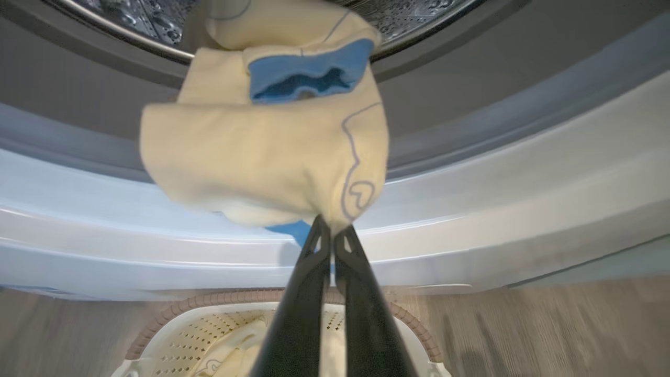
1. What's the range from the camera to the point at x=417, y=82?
About 4.3 inches
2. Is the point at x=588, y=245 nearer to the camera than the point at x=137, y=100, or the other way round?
The point at x=137, y=100
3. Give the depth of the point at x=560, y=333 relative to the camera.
About 15.8 inches
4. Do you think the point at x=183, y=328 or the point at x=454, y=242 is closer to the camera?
The point at x=454, y=242
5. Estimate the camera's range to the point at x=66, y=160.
About 4.0 inches
